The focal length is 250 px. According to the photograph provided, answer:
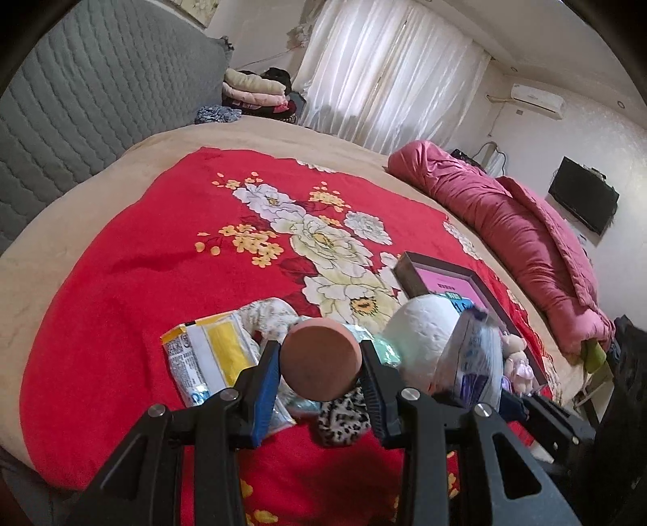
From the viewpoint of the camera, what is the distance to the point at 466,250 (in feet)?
2.166

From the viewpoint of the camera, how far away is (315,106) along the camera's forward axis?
2236 mm

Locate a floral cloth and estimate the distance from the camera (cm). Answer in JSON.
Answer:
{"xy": [267, 316], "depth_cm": 20.7}

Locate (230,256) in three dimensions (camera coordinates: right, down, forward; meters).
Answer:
(-0.113, -0.033, 0.294)

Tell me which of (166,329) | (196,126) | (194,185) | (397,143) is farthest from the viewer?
(397,143)

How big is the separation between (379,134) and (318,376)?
3.129 meters

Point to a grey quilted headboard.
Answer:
(73, 109)

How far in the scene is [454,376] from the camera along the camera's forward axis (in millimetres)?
115

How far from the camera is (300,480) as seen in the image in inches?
5.63

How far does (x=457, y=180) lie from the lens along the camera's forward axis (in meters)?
0.999

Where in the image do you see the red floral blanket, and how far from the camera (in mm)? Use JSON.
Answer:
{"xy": [142, 291], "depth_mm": 207}

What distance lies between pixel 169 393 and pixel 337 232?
380mm

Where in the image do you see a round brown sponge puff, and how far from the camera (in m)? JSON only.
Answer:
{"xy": [322, 358], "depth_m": 0.104}

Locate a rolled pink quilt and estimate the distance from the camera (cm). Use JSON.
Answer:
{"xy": [526, 239], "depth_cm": 66.9}

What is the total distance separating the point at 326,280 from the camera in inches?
12.82

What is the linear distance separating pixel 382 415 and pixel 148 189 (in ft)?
1.530

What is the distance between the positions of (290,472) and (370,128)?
3.108 metres

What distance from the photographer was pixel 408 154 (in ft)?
3.543

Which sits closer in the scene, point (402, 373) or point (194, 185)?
point (402, 373)

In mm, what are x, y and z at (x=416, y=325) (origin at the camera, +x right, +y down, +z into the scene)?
(95, 42, 230)

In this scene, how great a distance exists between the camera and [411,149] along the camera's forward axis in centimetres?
106.8

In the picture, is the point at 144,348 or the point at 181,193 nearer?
the point at 144,348
